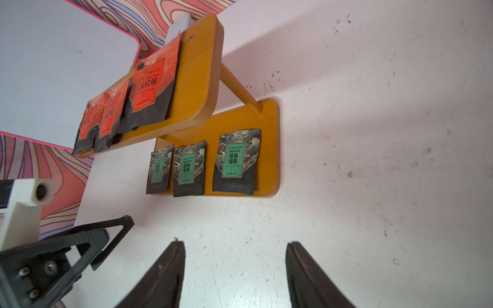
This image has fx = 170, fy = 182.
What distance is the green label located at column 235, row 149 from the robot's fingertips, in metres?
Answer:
The gap is 0.176 metres.
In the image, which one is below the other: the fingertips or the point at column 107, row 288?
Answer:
The point at column 107, row 288 appears below the fingertips in the image.
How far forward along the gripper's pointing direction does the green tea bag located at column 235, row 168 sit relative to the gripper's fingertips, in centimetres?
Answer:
Approx. 15.1 centimetres.
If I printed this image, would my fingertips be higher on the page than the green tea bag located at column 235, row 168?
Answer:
No.
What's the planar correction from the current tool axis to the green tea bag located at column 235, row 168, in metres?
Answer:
You'd move 0.006 metres left and 0.041 metres down.
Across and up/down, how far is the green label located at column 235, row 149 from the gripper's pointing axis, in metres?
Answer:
Go 0.006 metres left and 0.023 metres down.
